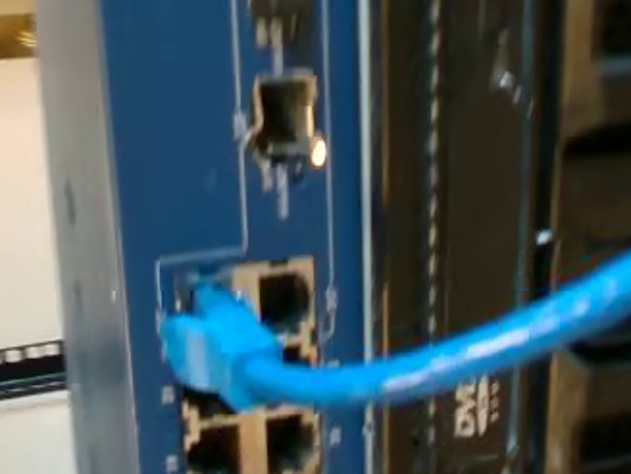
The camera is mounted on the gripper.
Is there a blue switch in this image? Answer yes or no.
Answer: Yes
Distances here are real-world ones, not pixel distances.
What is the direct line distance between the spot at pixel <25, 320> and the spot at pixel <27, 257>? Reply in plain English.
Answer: A string stretched from the spot at pixel <25, 320> to the spot at pixel <27, 257> would measure 148 millimeters.
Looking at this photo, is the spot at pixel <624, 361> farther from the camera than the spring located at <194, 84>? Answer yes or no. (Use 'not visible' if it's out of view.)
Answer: not visible
